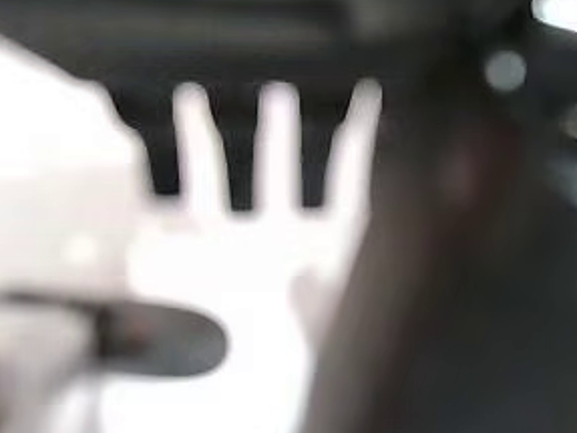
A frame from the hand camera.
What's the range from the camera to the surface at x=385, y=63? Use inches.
Approx. 2.4 in

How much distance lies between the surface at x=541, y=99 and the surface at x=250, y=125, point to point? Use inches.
Approx. 3.0 in

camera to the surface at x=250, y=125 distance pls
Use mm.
Approx. 122 mm

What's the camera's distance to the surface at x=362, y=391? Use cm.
Approx. 6.9 cm

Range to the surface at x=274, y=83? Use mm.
Approx. 67 mm

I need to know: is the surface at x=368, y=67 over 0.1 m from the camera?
Nope

